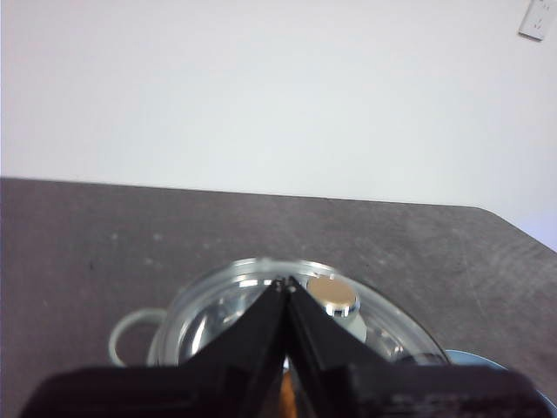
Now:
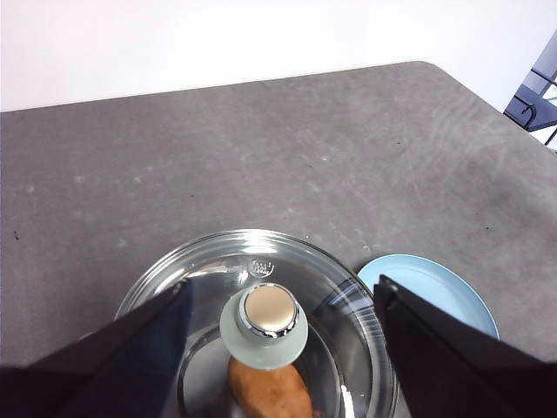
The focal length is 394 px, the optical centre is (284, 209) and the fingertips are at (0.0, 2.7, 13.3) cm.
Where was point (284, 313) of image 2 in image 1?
[343, 300]
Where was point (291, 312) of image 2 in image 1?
[350, 301]
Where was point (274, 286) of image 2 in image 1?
[335, 282]
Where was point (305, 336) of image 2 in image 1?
[363, 336]
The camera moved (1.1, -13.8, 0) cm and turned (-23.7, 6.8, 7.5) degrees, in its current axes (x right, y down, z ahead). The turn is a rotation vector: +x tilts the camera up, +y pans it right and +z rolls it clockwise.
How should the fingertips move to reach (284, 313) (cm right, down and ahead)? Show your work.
In image 1: (343, 300)
Lens distortion: small
Without the rotation = (343, 300) rotated by (23.7, -6.8, -7.5) degrees = (296, 129)
Disparity in y = 129 - 313 = -184 px
Pixels from centre = 129 - 209 = -80 px
Depth = (focal length × move down - pixels from centre × move ahead) / disparity = (394 × (-13.8) - (-80) × 0) / (-184) = (-5437.2 - 0) / (-184) = -5437.2 / (-184) = 29.6 cm
Right of the camera ≈ -0.1 cm
Down from the camera ≈ 7.7 cm
From the fingertips = (right, down, depth) - fingertips = (-0.1, 7.7, 29.6) - (0.0, 2.7, 13.3) = (-0.1, 5.0, 16.3) cm
Between the fingers? no
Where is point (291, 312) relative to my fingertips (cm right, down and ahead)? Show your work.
In image 1: (350, 301)
Lens distortion: small
Without the rotation = (350, 301) rotated by (23.7, -6.8, -7.5) degrees = (302, 130)
Disparity in y = 130 - 312 = -182 px
Pixels from centre = 130 - 209 = -79 px
Depth = (focal length × move down - pixels from centre × move ahead) / disparity = (394 × (-13.8) - (-79) × 0) / (-182) = (-5437.2 - 0) / (-182) = -5437.2 / (-182) = 29.9 cm
Right of the camera = (x - centre x) × depth / focal length = (291 - 284) × 29.9 / 394 = 0.5 cm
Down from the camera = (y - centre y) × depth / focal length = (312 - 209) × 29.9 / 394 = 7.8 cm
From the fingertips = (right, down, depth) - fingertips = (0.5, 7.8, 29.9) - (0.0, 2.7, 13.3) = (0.5, 5.1, 16.6) cm
Between the fingers? no
